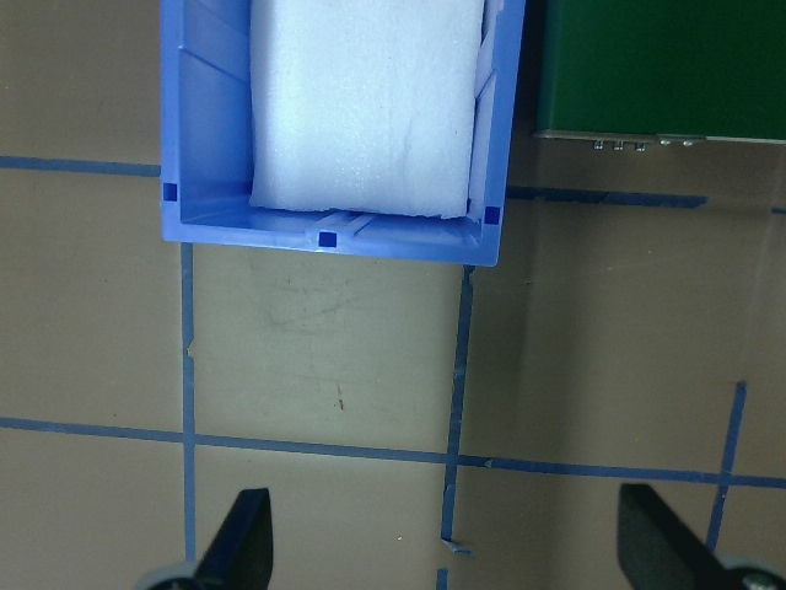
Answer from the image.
**Are my finger tips less than 60 cm off from the blue bin located at x=205, y=91?**
yes

